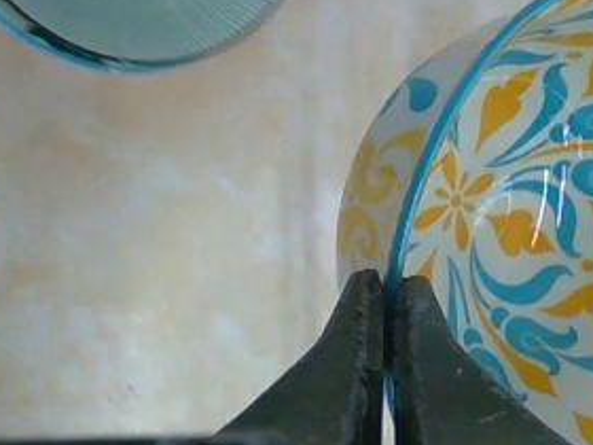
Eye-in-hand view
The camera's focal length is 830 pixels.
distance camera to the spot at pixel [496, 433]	79 mm.
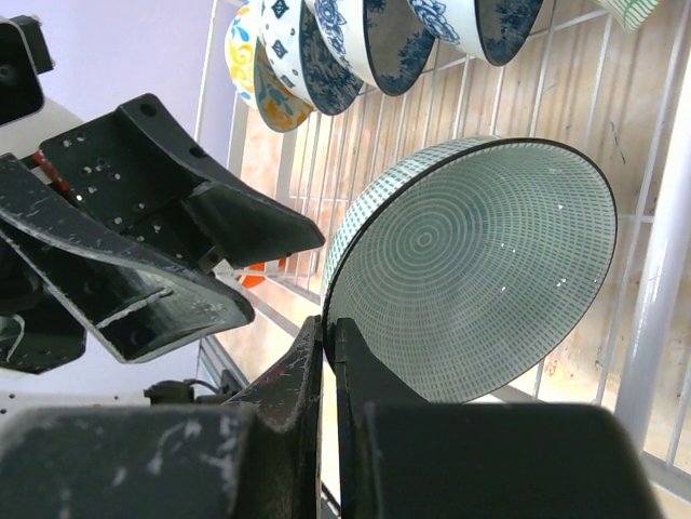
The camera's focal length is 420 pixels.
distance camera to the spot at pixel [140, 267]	157 mm.
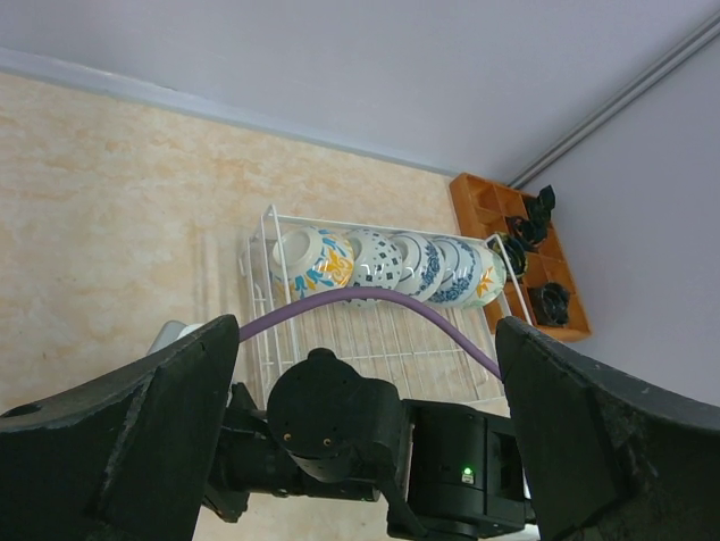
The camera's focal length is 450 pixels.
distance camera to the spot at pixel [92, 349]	488 mm.
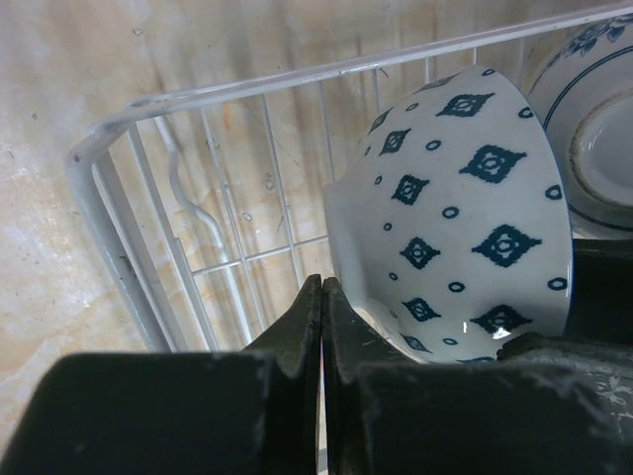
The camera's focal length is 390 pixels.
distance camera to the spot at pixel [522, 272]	105 mm.
